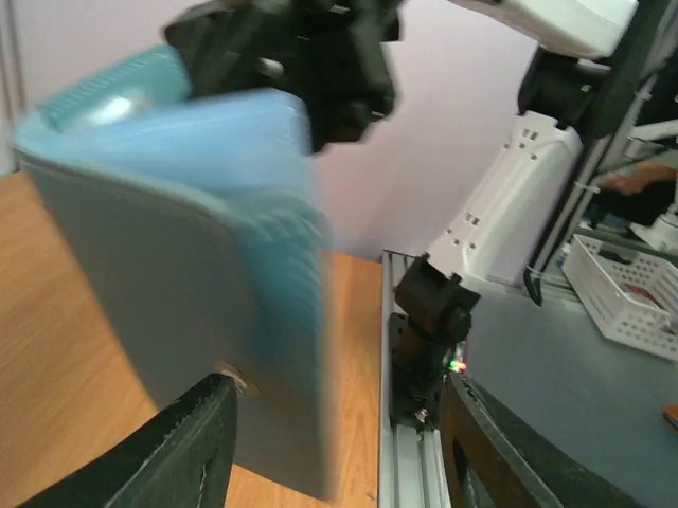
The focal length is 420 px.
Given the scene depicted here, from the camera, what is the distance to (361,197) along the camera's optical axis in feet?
2.529

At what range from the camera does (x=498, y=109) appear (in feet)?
2.239

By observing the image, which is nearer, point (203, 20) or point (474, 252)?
point (203, 20)

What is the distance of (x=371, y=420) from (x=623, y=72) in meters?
0.422

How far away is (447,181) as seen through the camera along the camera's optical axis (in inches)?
29.45

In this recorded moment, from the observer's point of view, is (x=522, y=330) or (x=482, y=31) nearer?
(x=482, y=31)

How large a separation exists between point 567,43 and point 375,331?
408 mm

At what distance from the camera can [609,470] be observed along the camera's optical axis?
46.6 centimetres

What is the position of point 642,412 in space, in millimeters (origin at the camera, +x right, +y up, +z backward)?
(422, -222, -564)

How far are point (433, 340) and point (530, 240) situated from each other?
41.0 centimetres

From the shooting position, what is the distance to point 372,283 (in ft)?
2.341

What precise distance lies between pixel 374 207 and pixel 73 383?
54.2cm

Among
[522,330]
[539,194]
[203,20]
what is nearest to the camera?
[203,20]

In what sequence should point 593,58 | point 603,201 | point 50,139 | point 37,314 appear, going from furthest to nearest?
point 603,201 → point 37,314 → point 593,58 → point 50,139

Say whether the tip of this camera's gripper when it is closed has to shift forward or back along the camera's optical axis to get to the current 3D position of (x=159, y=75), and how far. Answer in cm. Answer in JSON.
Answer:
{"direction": "forward", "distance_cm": 4.7}

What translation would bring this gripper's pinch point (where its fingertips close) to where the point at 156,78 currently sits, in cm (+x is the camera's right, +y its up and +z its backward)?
(-6.3, 9.3, -4.7)

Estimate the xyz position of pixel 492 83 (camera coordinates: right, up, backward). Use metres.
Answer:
(0.252, 0.271, -0.663)

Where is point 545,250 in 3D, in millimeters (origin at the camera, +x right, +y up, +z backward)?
(389, 1, -765)

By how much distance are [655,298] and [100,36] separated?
1179mm

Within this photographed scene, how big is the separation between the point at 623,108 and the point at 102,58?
30.37 inches

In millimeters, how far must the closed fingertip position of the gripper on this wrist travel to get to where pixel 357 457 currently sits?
363

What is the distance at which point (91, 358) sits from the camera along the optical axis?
44.2 cm

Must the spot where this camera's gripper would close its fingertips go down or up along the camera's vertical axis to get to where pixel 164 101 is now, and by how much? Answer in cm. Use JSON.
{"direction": "up", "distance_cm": 8.7}

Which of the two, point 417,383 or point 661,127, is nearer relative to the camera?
point 417,383

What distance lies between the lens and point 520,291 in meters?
0.794

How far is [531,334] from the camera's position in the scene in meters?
0.674

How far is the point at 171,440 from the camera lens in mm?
67
